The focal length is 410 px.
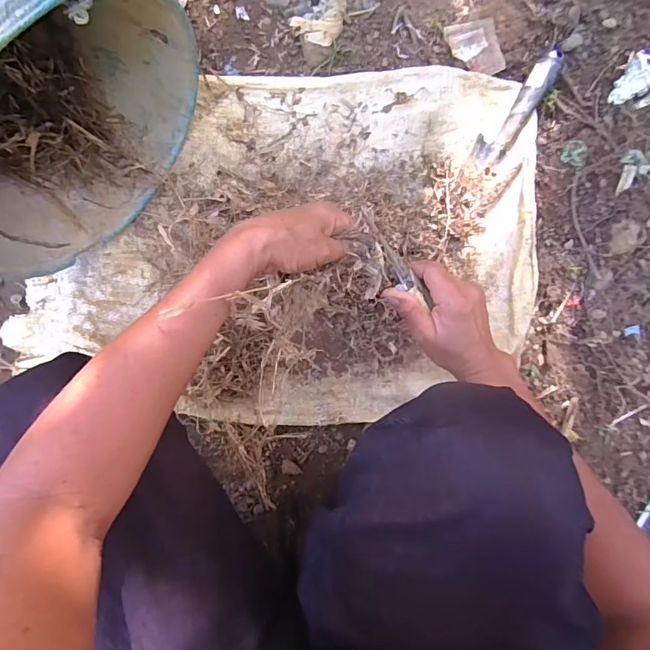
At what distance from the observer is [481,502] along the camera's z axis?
0.744 feet

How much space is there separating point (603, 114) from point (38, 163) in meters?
0.730

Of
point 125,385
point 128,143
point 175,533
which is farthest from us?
point 128,143

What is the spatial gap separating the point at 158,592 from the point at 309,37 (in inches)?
23.65

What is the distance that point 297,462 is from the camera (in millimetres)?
582

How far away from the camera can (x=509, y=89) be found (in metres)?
0.550

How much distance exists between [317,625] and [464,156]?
527mm

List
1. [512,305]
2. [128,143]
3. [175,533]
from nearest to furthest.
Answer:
[175,533], [128,143], [512,305]

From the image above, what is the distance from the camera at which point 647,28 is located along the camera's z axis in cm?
54.8

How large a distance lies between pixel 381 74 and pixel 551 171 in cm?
26.4

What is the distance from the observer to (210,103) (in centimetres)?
49.9

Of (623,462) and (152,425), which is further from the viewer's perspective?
(623,462)

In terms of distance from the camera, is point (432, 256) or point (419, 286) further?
point (432, 256)

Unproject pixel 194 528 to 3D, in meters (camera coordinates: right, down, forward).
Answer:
(-0.101, 0.153, 0.326)

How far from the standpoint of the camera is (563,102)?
0.551 metres

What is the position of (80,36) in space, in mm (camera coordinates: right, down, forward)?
(-292, -344, 436)

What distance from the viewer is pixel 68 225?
0.462 m

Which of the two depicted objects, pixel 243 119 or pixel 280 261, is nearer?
pixel 280 261

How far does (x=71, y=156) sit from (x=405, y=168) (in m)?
0.424

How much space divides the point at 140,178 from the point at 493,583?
0.527 meters

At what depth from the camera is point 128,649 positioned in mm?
289

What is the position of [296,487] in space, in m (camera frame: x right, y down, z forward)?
(-0.042, 0.215, 0.580)

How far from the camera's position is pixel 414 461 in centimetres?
24.9
